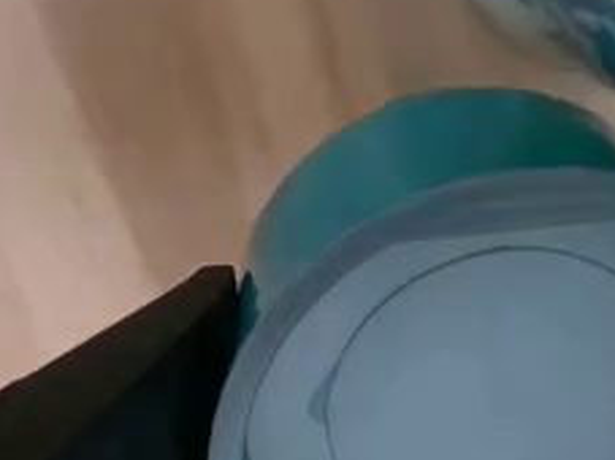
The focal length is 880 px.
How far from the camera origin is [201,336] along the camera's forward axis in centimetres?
9.2

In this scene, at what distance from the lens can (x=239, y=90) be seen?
17.3 cm

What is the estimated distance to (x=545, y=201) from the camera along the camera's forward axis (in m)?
0.078

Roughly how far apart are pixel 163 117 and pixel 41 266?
38 millimetres

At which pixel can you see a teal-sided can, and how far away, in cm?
(507, 385), 9.2 cm

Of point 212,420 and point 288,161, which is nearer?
point 212,420

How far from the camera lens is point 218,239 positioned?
0.601 ft

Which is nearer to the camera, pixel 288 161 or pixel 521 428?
pixel 521 428

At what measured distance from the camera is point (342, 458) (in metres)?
0.094

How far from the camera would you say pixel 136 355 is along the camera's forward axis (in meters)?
0.083

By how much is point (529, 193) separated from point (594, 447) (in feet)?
0.112

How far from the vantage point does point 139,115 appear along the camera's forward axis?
0.173 metres

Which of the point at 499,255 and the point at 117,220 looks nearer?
the point at 499,255

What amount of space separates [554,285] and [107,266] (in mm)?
114

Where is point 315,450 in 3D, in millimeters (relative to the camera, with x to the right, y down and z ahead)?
(1, 22, 93)

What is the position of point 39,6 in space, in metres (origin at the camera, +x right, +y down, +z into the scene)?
(-0.048, -0.041, 0.164)

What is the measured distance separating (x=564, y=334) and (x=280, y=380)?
0.029 metres

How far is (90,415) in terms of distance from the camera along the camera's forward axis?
0.235ft
